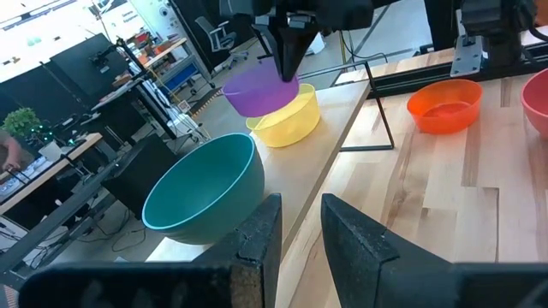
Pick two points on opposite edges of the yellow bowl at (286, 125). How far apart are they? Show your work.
Actual size: about 9.9 cm
Edge pixels: (260, 138), (316, 101)
Size in pixels = sqrt((316 - 260)^2 + (138 - 101)^2) = 67 px
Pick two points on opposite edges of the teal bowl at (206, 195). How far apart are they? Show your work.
Actual size: about 12.1 cm
Edge pixels: (161, 232), (257, 152)
Size in pixels = sqrt((257 - 161)^2 + (232 - 152)^2) = 125 px
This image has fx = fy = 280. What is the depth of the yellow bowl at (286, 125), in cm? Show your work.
Distance from the camera = focal length * actual size / size in pixels = 280 * 9.9 / 67 = 41.4 cm
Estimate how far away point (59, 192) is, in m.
2.442
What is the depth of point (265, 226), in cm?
7.6
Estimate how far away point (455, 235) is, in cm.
35.2
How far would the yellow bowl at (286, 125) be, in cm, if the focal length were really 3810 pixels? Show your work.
Distance from the camera = focal length * actual size / size in pixels = 3810 * 9.9 / 67 = 563.0 cm
